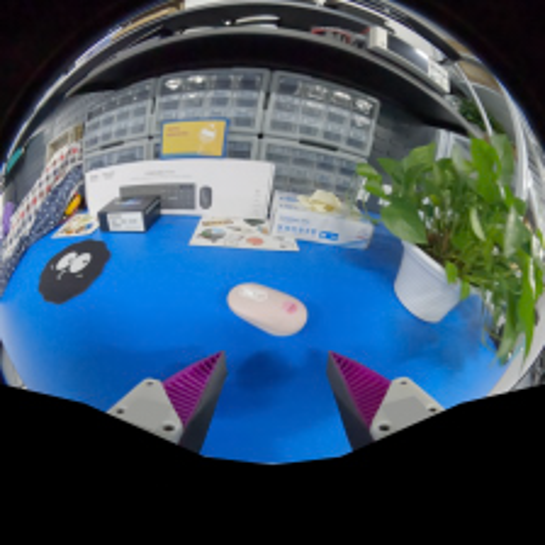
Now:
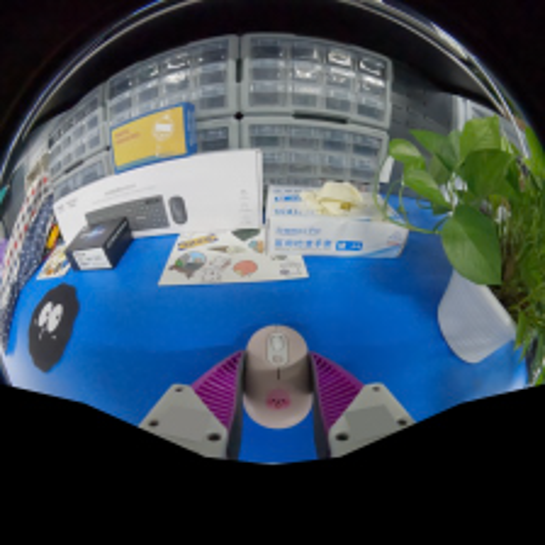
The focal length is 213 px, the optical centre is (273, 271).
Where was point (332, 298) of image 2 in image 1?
[314, 264]
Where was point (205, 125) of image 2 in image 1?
[235, 138]
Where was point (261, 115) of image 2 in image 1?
[276, 138]
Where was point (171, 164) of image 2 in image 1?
[208, 161]
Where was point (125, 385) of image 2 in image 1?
[159, 303]
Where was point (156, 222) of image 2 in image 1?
[185, 204]
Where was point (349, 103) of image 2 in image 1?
[340, 136]
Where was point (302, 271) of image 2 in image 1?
[295, 247]
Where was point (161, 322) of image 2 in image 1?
[193, 265]
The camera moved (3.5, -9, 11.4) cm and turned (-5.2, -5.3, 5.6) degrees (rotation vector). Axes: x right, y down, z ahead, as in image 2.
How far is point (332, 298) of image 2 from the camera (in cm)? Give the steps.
Match in image 1: (314, 264)
Lens distortion: small
Without the rotation = (314, 264) rotated by (5.2, 5.3, -5.6) degrees = (333, 239)
Parallax in y = 239 − 298 = -59 px
Pixels from centre = 239 − 271 = -32 px
Depth = (focal length × move down − pixels from centre × move ahead) ÷ parallax = (213 × (-9) − (-32) × 11.4) ÷ (-59) = (-1917 − (-364.8)) ÷ (-59) = -1552.2 ÷ (-59) = 26.3 cm
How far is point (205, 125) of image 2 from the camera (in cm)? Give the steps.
Match in image 1: (235, 138)
Lens distortion: too large to triangulate
Depth by eye ≈ 29.4 cm
